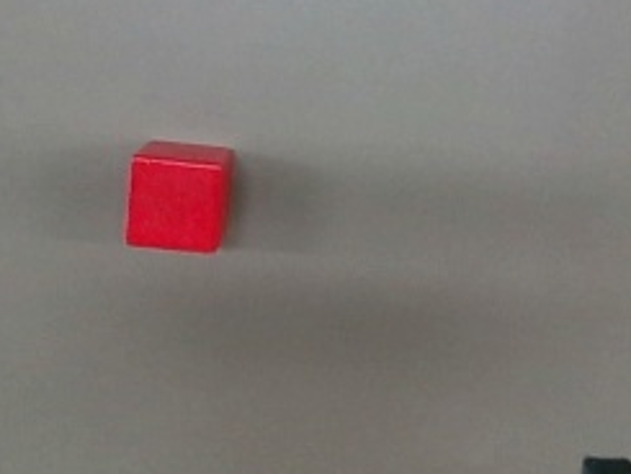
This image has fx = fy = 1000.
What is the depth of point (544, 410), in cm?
59.2
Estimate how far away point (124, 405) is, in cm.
59.2
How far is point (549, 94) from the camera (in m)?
0.568
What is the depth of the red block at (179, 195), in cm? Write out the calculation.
Actual size: about 5.5 cm
Edge pixels: (175, 248), (183, 145)
Size in the image = sqrt((183 - 175)^2 + (248 - 145)^2) = 103 px
Distance = focal length * actual size / size in the image = 1000 * 5.5 / 103 = 53.4 cm
